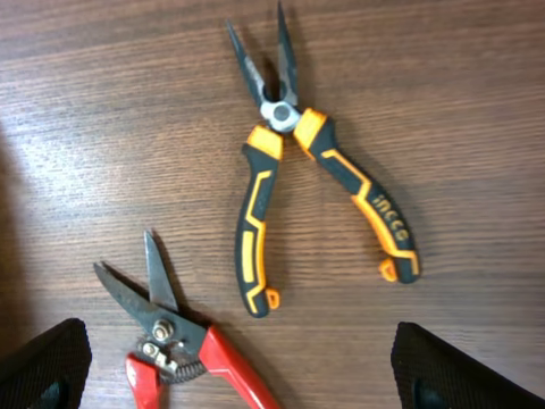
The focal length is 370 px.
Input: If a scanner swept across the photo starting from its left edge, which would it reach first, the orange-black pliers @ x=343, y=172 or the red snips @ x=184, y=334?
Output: the red snips
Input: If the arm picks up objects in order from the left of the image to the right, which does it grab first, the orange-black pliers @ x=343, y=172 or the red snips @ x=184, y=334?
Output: the red snips
